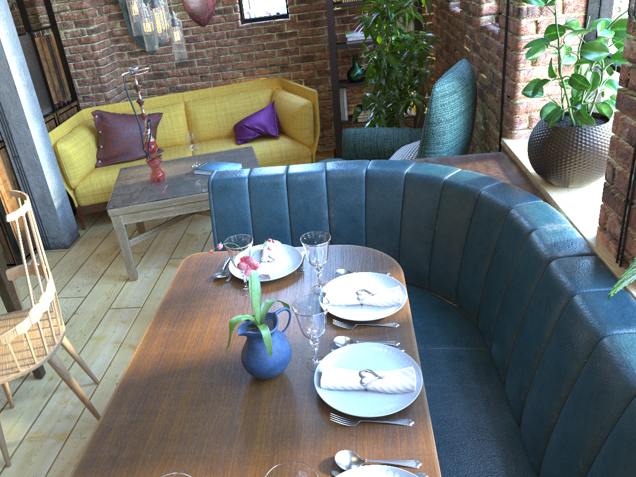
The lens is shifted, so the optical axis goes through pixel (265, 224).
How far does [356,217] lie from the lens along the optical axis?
235 cm

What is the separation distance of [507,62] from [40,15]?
3596mm

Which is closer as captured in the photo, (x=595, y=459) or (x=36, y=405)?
(x=595, y=459)

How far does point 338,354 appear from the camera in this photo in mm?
1483

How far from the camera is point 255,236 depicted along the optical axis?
8.02 ft

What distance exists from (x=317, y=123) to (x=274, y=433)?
10.3 feet

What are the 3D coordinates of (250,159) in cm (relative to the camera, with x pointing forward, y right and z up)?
(360, -10, 43)

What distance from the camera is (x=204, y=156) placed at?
12.5 feet

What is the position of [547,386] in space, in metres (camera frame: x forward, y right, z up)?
(1.39, 0.72, -0.41)

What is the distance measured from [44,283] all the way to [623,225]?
10.4 ft

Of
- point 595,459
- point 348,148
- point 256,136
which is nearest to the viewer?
point 595,459

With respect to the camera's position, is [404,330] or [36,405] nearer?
[404,330]

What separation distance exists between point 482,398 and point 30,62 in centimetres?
377

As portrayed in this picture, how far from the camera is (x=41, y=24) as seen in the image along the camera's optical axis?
4.41 m

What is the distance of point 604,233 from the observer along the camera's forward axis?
5.04 ft

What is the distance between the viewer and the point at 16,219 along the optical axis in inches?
74.4

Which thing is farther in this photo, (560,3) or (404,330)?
(560,3)

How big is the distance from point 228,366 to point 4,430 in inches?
55.2

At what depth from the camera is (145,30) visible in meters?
3.05

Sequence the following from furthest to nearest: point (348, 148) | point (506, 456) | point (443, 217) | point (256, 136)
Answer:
point (256, 136) → point (348, 148) → point (443, 217) → point (506, 456)

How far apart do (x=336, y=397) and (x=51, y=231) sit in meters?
3.07

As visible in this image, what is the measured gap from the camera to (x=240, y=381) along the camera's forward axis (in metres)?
1.46

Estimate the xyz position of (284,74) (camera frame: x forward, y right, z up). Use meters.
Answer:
(4.69, 0.15, 1.28)
